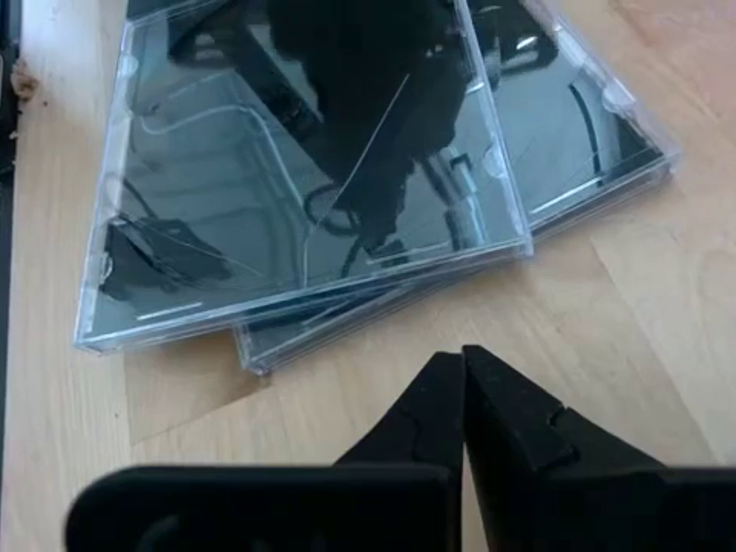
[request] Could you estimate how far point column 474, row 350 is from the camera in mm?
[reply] Maybe 101 mm.
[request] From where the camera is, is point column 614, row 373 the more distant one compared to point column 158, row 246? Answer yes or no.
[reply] No
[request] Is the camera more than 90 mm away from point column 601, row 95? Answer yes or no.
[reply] Yes
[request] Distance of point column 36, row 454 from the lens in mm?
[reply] Depth: 158 mm.
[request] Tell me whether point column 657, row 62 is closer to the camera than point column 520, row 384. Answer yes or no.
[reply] No
